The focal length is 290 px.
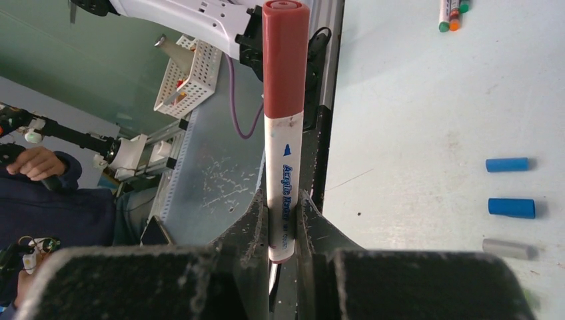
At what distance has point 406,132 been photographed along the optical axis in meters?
0.352

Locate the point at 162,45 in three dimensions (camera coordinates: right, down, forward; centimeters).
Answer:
(-32.6, -30.7, 76.3)

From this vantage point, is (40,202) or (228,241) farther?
(40,202)

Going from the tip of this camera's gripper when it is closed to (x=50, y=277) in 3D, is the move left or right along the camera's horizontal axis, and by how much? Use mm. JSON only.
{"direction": "left", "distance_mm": 27}

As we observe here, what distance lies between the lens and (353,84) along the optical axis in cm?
44.6

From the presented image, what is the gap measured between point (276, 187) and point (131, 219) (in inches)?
37.14

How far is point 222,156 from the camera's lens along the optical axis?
2.088 feet

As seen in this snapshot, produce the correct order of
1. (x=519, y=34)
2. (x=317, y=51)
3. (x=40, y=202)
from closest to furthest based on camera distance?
1. (x=519, y=34)
2. (x=317, y=51)
3. (x=40, y=202)

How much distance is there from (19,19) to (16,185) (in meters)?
0.946

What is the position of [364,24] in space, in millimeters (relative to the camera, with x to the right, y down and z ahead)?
(133, -227, 477)

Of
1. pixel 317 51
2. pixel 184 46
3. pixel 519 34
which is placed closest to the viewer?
pixel 519 34

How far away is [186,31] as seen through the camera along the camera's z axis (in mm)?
422

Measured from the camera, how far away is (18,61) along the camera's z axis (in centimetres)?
152.5

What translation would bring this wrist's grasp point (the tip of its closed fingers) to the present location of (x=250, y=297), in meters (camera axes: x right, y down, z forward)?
(-0.006, 0.008, -0.095)

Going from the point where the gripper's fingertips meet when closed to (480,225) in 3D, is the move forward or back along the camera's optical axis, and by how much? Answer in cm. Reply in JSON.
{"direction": "forward", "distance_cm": 11.5}

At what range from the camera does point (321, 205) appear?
0.407 meters

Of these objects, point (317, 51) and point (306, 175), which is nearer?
point (306, 175)

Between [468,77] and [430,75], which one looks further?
[430,75]

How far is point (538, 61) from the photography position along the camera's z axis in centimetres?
27.9

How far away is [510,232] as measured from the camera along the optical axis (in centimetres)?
24.6

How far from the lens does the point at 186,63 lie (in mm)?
808

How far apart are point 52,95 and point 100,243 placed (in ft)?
4.597

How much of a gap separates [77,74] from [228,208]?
1.584 metres

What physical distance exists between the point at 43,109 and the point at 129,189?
4.154 feet

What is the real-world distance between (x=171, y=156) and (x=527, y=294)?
32.43 inches

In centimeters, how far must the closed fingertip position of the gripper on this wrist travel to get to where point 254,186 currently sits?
37.2

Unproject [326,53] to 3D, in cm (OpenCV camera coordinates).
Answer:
(7.3, -18.9, 50.7)
